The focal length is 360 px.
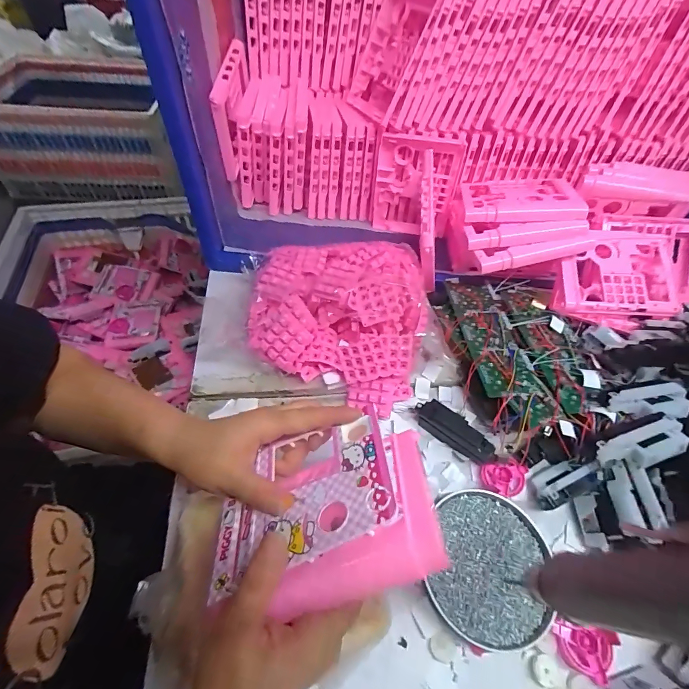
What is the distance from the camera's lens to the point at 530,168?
2.017 feet

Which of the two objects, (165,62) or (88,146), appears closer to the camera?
(165,62)

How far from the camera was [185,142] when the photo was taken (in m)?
0.475

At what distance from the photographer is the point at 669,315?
506 millimetres

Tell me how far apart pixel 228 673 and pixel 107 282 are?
3.776 ft

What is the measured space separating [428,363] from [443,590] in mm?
271

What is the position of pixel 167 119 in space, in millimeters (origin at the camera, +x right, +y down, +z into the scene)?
(-221, -281, 450)

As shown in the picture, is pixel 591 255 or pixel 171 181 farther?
pixel 171 181

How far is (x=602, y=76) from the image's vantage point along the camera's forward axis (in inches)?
19.89

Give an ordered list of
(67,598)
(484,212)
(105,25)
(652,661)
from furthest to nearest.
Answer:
(105,25)
(484,212)
(652,661)
(67,598)

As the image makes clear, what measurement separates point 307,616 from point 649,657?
1.193 feet

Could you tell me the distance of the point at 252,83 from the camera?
619 mm

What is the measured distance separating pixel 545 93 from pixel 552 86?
0.010 m

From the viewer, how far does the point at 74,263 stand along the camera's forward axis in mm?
1123

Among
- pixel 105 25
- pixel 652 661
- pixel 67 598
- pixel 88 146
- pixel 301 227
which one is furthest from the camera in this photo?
pixel 105 25

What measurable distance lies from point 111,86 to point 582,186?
7.510ft

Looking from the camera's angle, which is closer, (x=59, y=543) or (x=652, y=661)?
(x=59, y=543)

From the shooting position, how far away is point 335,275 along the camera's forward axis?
0.470m

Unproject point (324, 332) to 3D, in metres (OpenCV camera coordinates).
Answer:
(-0.027, -0.016, 0.479)

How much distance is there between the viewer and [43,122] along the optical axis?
1515 mm

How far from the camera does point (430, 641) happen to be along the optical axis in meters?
0.341

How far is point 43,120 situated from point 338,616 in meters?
2.115

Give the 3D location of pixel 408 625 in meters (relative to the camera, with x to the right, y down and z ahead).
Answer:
(0.062, 0.269, 0.346)
